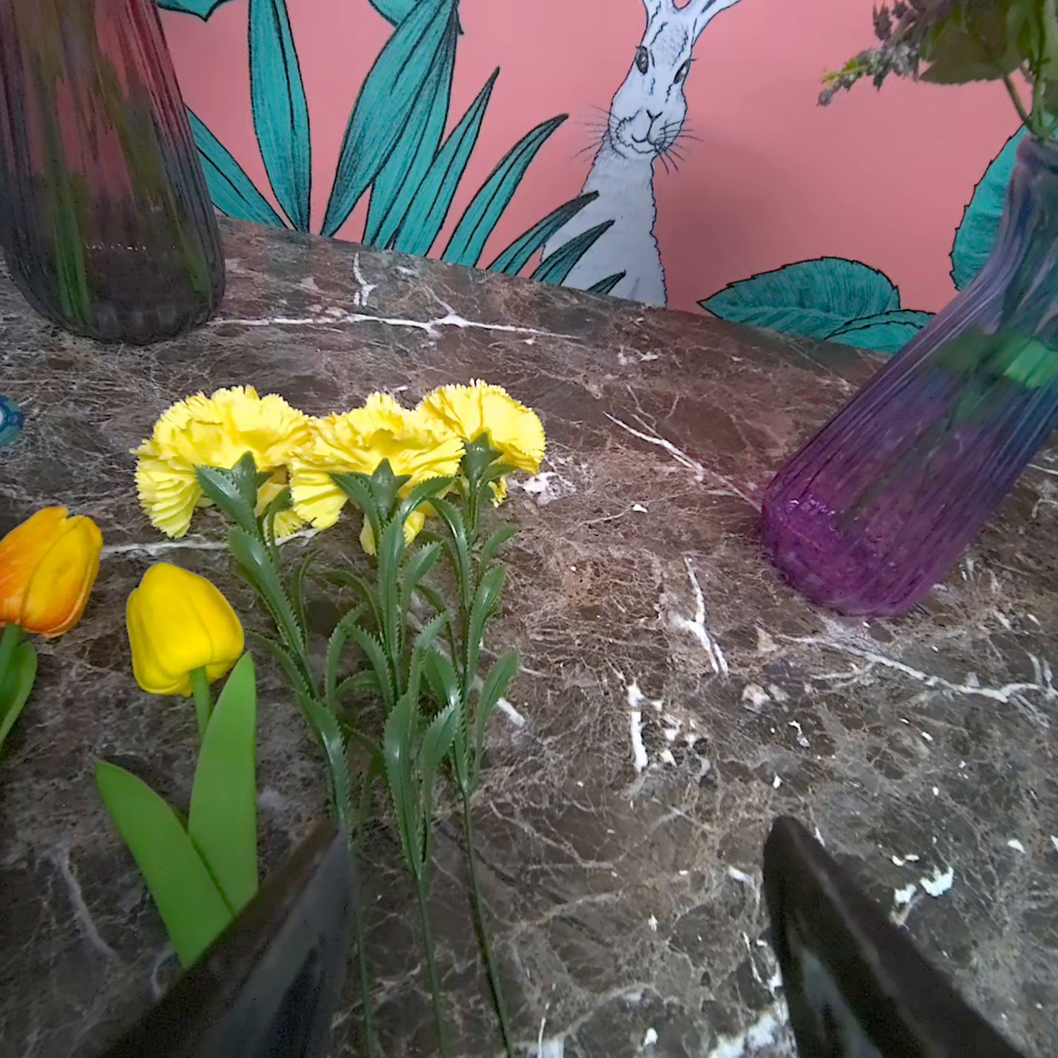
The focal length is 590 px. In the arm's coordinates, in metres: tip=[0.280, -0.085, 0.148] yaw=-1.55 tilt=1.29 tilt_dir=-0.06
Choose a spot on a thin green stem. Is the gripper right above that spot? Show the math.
Thin green stem: pixel (200, 674)
Where the gripper would land: (427, 1008)
Error right in the image ≈ -0.096 m
Error up in the image ≈ 0.080 m
Image right, in the arm's axes = (cos(yaw), sin(yaw)) = (cos(-1.55), sin(-1.55)) = (0.021, -1.000)
Image up, in the arm's axes = (-sin(yaw), cos(yaw)) = (1.000, 0.021)
Move = error right · image right + error up · image up = -0.096 · (0.021, -1.000) + 0.080 · (1.000, 0.021) = (0.078, 0.098) m
Goal = tip + move = (0.280, -0.085) + (0.078, 0.098) = (0.358, 0.013) m
Length of the move = √(0.078² + 0.098²) = 0.125 m
Lined up (within 0.02 m)? 0.125 ≥ 0.02, so no
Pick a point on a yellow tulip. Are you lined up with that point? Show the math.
Yellow tulip: pixel (182, 622)
Where the gripper would land: (427, 1008)
Error right in the image ≈ -0.105 m
Error up in the image ≈ 0.090 m
Image right, in the arm's axes = (cos(yaw), sin(yaw)) = (cos(-1.55), sin(-1.55)) = (0.021, -1.000)
Image up, in the arm's axes = (-sin(yaw), cos(yaw)) = (1.000, 0.021)
Move = error right · image right + error up · image up = -0.105 · (0.021, -1.000) + 0.090 · (1.000, 0.021) = (0.088, 0.107) m
Goal = tip + move = (0.280, -0.085) + (0.088, 0.107) = (0.368, 0.022) m
Length of the move = √(0.088² + 0.107²) = 0.139 m
Lined up (within 0.02 m)? 0.139 ≥ 0.02, so no
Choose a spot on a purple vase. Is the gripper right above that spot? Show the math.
Purple vase: pixel (882, 497)
Where the gripper would land: (427, 1008)
Error right in the image ≈ 0.192 m
Error up in the image ≈ 0.193 m
Image right, in the arm's axes = (cos(yaw), sin(yaw)) = (cos(-1.55), sin(-1.55)) = (0.021, -1.000)
Image up, in the arm's axes = (-sin(yaw), cos(yaw)) = (1.000, 0.021)
Move = error right · image right + error up · image up = 0.192 · (0.021, -1.000) + 0.193 · (1.000, 0.021) = (0.197, -0.188) m
Goal = tip + move = (0.280, -0.085) + (0.197, -0.188) = (0.477, -0.273) m
Length of the move = √(0.197² + (-0.188)²) = 0.272 m
Lined up (within 0.02 m)? 0.272 ≥ 0.02, so no
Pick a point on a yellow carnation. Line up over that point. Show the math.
Yellow carnation: pixel (476, 409)
Where the gripper would land: (427, 1008)
Error right in the image ≈ -0.018 m, after correcting for the viewing angle (in raw pixels, the point is right of the landing spot)
Error up in the image ≈ 0.215 m
Image right, in the arm's axes = (cos(yaw), sin(yaw)) = (cos(-1.55), sin(-1.55)) = (0.021, -1.000)
Image up, in the arm's axes = (-sin(yaw), cos(yaw)) = (1.000, 0.021)
Move = error right · image right + error up · image up = -0.018 · (0.021, -1.000) + 0.215 · (1.000, 0.021) = (0.215, 0.023) m
Goal = tip + move = (0.280, -0.085) + (0.215, 0.023) = (0.495, -0.062) m
Length of the move = √(0.215² + 0.023²) = 0.216 m
Already lined up (within 0.02 m)? 0.216 ≥ 0.02, so no
